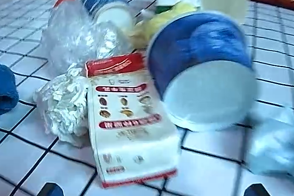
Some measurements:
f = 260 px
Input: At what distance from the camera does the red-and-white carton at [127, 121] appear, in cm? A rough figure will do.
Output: About 16 cm
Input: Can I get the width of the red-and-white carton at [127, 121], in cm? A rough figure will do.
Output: About 5 cm
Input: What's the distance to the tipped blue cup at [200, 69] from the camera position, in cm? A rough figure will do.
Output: About 15 cm
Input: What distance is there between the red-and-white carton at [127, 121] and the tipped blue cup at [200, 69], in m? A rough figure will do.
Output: About 0.05 m
